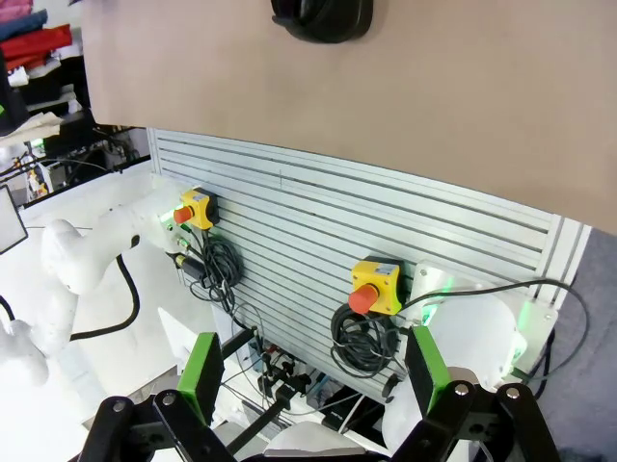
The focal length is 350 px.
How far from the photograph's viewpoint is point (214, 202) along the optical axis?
83.3 cm

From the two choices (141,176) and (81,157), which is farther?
(81,157)

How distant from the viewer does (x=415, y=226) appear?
0.53 m

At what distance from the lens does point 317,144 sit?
409 millimetres

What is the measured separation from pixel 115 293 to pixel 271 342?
0.77m

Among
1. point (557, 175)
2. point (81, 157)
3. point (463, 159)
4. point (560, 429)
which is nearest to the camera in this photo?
point (557, 175)

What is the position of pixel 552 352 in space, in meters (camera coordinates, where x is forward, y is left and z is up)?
(1.175, -1.041, -0.487)

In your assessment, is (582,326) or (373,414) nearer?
(373,414)

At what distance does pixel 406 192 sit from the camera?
1.680 ft

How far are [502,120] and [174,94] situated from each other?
513 millimetres

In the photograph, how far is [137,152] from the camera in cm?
277.9

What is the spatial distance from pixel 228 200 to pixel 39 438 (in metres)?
1.77

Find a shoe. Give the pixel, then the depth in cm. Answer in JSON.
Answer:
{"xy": [322, 18], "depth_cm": 25.1}

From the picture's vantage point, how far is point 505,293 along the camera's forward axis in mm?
460

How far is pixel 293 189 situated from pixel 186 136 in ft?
1.15

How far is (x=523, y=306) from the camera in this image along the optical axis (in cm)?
44.6

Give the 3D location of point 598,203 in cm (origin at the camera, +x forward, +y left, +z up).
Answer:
(23.5, -26.0, 3.1)

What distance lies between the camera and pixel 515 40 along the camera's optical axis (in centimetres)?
22.6
